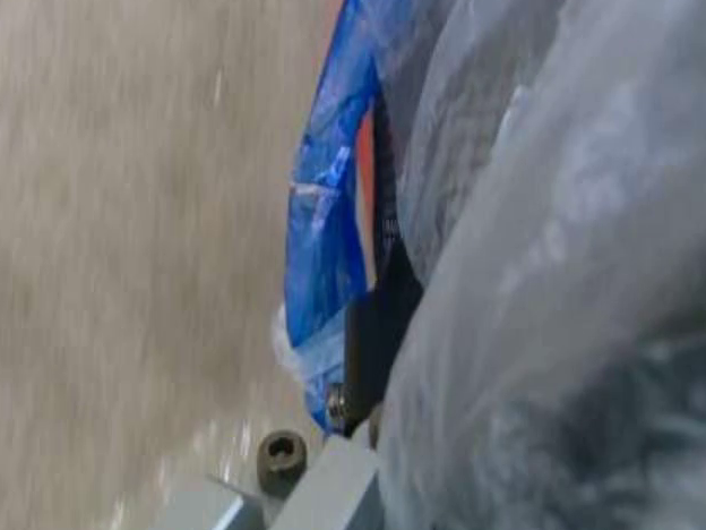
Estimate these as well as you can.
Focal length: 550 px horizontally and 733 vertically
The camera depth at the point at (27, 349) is 336 mm.
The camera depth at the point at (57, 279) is 341 mm.
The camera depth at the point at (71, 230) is 340 mm.
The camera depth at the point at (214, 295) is 390 mm.
